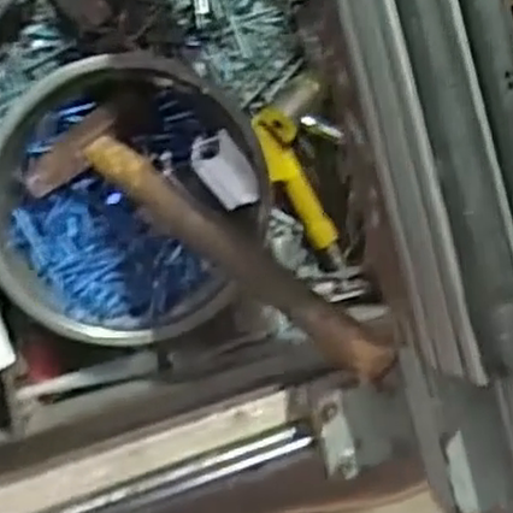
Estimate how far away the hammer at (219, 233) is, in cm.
54.9
